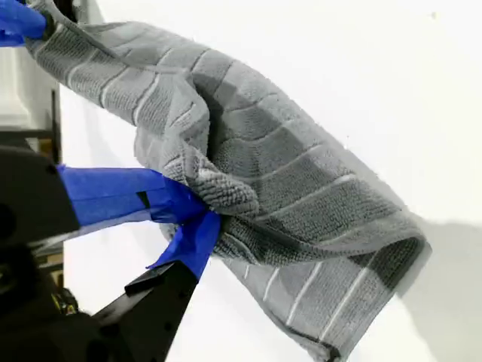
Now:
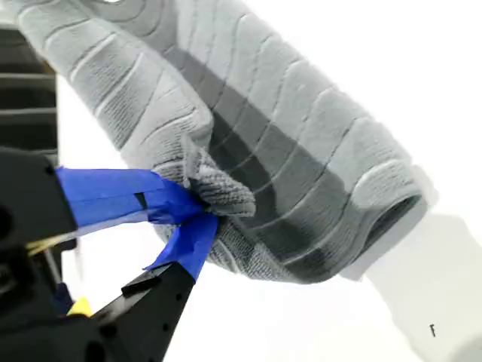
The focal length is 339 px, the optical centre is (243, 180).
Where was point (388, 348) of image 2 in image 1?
out of view
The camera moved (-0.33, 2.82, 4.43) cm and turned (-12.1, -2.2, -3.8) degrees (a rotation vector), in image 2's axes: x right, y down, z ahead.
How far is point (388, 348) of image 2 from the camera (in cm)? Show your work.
Same point in image 1: out of view, so can't triangulate
Depth ≈ 16.2 cm
